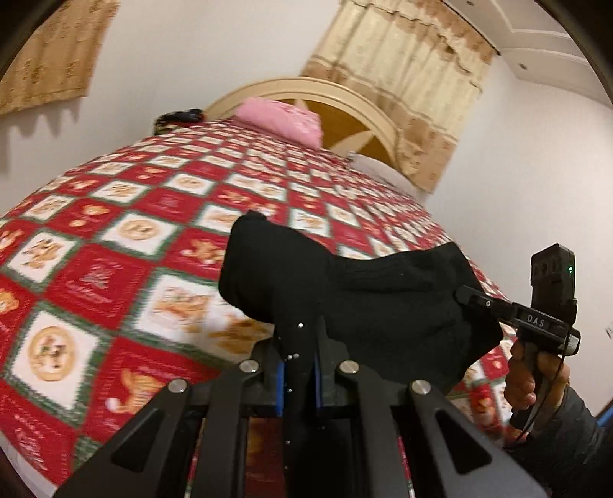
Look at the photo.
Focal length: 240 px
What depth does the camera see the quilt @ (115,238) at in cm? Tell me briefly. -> 21.4 centimeters from the camera.
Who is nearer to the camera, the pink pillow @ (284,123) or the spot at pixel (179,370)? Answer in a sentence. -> That's the spot at pixel (179,370).
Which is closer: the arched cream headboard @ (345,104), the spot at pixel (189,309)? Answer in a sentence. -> The spot at pixel (189,309) is closest.
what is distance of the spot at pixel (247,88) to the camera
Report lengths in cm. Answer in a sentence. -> It's 134.9 centimeters away.
